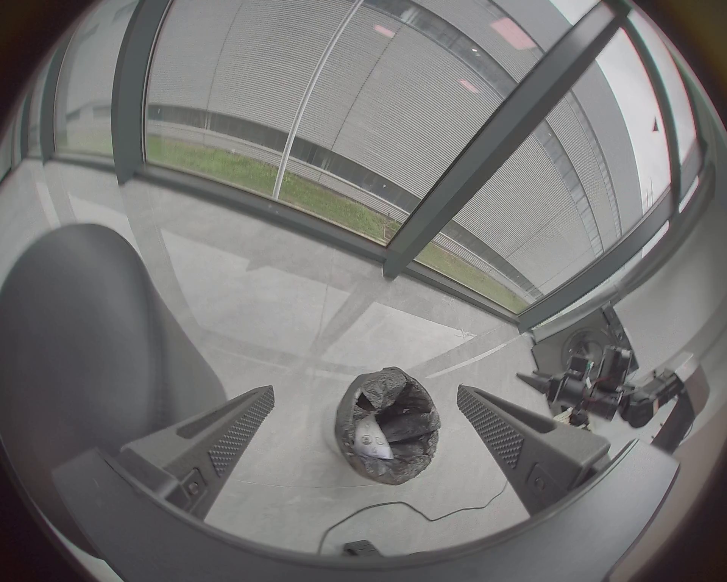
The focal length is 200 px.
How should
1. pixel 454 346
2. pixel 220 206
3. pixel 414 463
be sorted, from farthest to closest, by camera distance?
pixel 454 346, pixel 220 206, pixel 414 463

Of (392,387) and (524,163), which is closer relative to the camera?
(392,387)

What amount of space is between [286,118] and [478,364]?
143.1 cm

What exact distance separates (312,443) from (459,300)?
113.6 centimetres

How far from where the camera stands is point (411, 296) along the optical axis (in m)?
0.99

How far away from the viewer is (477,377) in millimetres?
893

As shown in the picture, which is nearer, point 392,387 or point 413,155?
point 392,387

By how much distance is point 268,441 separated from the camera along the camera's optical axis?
40.0 cm

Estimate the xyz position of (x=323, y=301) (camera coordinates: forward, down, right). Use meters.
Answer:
(0.726, 0.034, -0.148)

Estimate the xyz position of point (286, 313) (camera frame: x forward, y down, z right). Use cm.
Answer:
(62.7, 6.9, -25.8)

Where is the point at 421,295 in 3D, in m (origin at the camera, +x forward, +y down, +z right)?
(1.034, 0.016, 0.310)

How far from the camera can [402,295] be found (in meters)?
0.96

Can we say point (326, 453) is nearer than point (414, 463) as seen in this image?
No

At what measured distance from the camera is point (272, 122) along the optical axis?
1.759 feet

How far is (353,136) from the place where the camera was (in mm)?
597

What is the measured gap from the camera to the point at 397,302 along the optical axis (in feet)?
3.00

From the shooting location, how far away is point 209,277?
54.9cm

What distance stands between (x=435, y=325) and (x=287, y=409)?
76.7 cm

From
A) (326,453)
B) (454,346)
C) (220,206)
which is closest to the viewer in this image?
(326,453)

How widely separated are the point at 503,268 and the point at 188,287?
1.56 metres

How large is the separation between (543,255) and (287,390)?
4.988 feet

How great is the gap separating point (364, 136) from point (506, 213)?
0.73 metres

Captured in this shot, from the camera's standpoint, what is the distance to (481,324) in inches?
46.80
